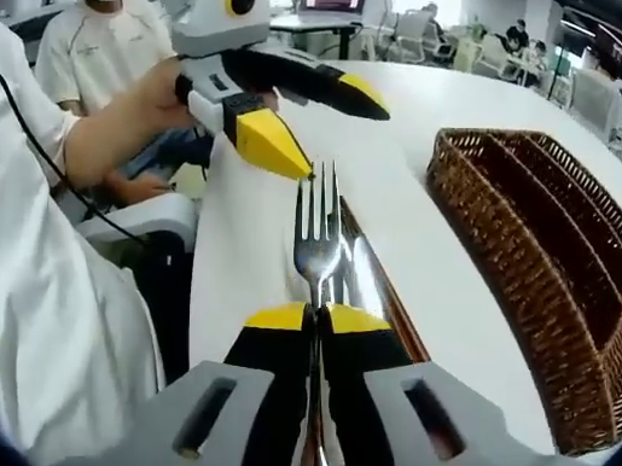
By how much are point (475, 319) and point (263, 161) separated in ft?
0.560

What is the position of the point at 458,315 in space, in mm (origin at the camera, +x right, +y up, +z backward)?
(99, -60, -148)

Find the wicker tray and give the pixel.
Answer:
(552, 263)

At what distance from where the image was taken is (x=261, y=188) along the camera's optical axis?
227mm

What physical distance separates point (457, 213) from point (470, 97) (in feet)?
1.437

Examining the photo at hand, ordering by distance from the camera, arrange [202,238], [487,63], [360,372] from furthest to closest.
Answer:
[487,63] > [202,238] > [360,372]

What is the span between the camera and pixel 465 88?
484mm

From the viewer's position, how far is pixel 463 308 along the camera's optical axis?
0.495 ft

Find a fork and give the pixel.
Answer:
(318, 227)

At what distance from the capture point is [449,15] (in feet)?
8.142

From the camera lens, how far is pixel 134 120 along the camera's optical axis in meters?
0.198

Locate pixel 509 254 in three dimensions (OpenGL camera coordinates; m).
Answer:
(0.141, -0.021, -0.144)

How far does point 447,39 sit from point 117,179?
3.982 meters

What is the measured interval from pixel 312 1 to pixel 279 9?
2387 mm

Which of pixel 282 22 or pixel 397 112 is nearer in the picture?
pixel 397 112

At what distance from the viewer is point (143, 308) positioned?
0.238m

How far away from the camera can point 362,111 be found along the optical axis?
17.8 centimetres

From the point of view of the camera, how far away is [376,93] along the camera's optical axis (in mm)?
173

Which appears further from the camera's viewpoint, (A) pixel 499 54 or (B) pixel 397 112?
(A) pixel 499 54
